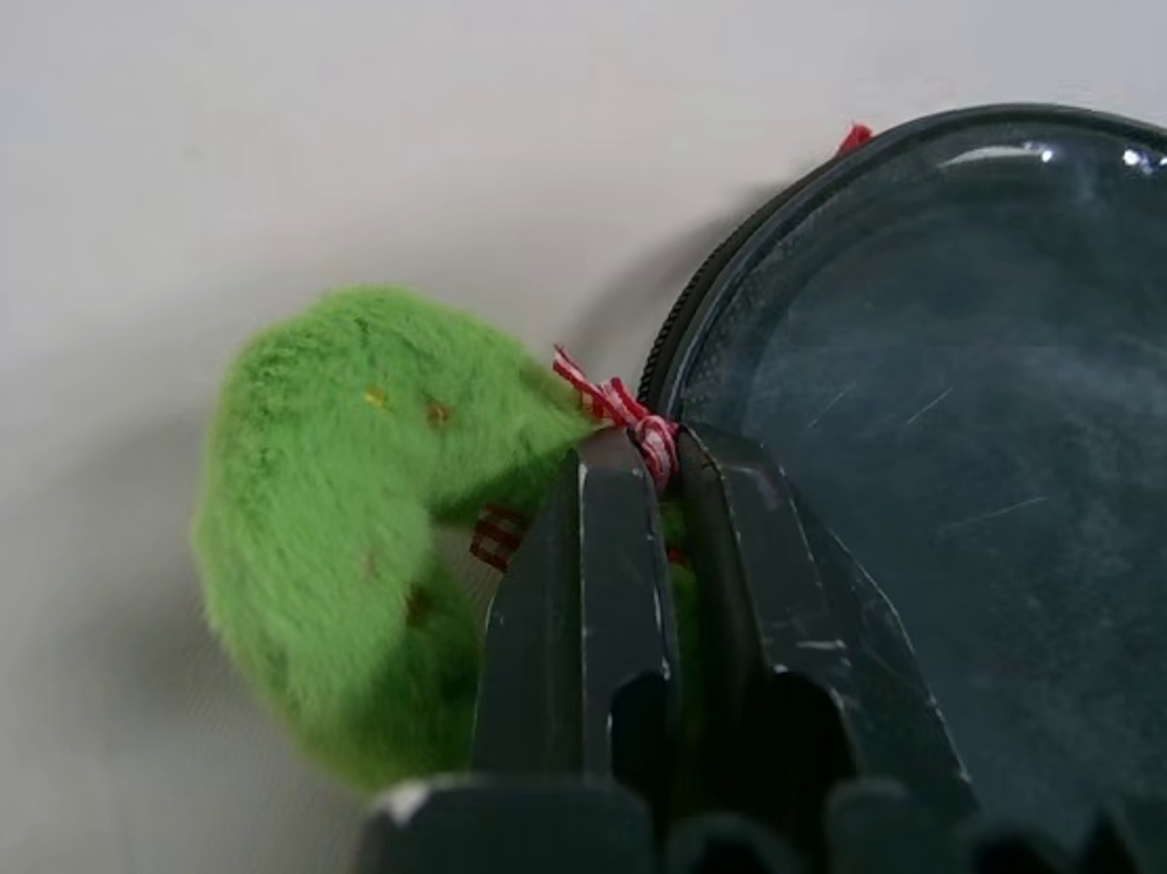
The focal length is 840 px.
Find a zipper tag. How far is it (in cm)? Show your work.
Location: (366, 486)
Edge pixels: (284, 719), (450, 308)
Apparent size = sqrt((450 - 284)^2 + (719 - 308)^2) = 443 px
True size ≈ 5.0 cm
Distance = focal length * true size / apparent size = 840 * 5.0 / 443 = 9.5 cm
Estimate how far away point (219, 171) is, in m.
0.137
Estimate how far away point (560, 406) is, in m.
0.106
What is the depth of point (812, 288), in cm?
12.4
